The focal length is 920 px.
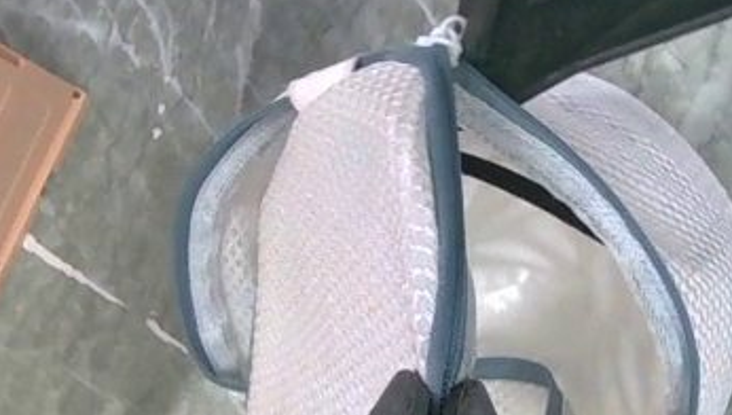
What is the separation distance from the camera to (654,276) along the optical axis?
19.3 cm

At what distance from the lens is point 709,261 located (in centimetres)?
22.2

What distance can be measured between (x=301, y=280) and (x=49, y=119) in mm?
232

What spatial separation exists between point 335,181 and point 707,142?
219 millimetres

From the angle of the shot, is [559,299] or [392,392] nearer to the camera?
[392,392]

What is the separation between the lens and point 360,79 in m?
0.21

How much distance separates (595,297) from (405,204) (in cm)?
8.2

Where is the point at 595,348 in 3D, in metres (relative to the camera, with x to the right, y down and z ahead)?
(0.061, 0.037, 0.236)

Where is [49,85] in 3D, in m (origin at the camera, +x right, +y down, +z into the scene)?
(-0.127, -0.049, 0.397)

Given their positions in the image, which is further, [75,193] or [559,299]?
[75,193]

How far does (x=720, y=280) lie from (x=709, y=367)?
26mm

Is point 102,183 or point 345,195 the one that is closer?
point 345,195

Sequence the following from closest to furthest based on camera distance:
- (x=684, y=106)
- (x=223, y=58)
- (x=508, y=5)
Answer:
(x=508, y=5), (x=684, y=106), (x=223, y=58)

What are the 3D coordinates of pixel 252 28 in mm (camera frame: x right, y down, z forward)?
(-47, -76, 411)

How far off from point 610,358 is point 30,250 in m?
0.28

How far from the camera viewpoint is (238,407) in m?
0.39

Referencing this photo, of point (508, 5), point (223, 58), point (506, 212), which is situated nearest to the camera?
point (508, 5)

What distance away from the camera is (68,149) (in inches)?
16.42

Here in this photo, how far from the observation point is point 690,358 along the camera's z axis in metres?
0.20

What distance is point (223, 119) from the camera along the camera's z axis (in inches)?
16.01

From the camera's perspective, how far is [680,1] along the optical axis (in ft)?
0.64

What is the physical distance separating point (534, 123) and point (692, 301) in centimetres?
5.8

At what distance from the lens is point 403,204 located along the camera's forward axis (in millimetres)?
177
